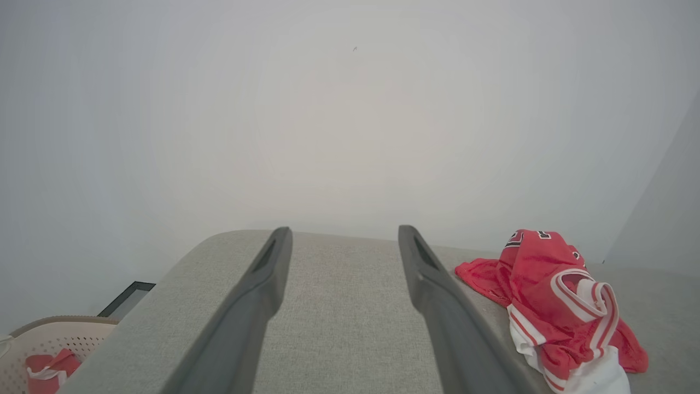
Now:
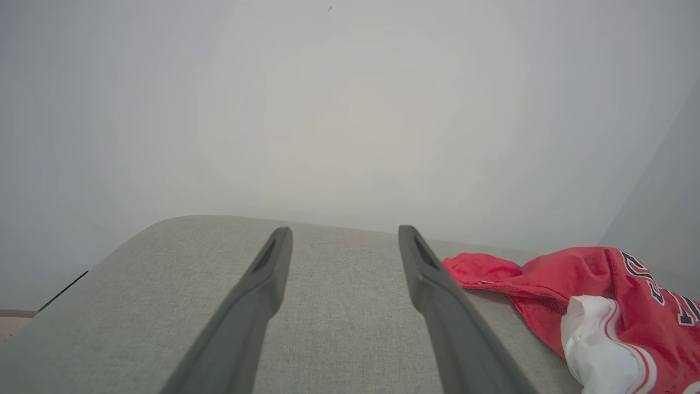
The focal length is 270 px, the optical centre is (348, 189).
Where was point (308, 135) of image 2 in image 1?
[336, 156]
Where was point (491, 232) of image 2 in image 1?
[507, 241]
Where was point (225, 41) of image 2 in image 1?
[265, 79]
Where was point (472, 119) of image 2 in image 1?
[484, 138]
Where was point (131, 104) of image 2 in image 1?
[183, 134]
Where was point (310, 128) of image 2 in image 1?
[338, 151]
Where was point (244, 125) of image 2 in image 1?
[280, 149]
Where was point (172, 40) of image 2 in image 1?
[220, 80]
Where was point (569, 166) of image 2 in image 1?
[578, 177]
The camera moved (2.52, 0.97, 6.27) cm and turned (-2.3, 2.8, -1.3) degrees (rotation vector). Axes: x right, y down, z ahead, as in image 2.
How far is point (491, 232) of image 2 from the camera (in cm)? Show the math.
In image 1: (507, 241)
Lens distortion: small
Without the rotation = (507, 241) rotated by (2.3, -2.8, 1.3) degrees = (488, 232)
Shift in x = 488 - 491 = -3 px, too small to triangulate
Depth ≈ 65.3 cm
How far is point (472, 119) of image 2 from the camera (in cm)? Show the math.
In image 1: (484, 138)
Lens distortion: small
Without the rotation = (484, 138) rotated by (2.3, -2.8, 1.3) degrees = (470, 131)
Shift in y = 131 - 119 = 12 px
Pixels from centre = 131 - 189 = -58 px
Depth = (focal length * move down - pixels from centre * move ahead) / shift = (270 * 0.97 - (-58) * 6.27) / 12 = (261.9 - (-363.66)) / 12 = 625.56 / 12 = 52.1 cm
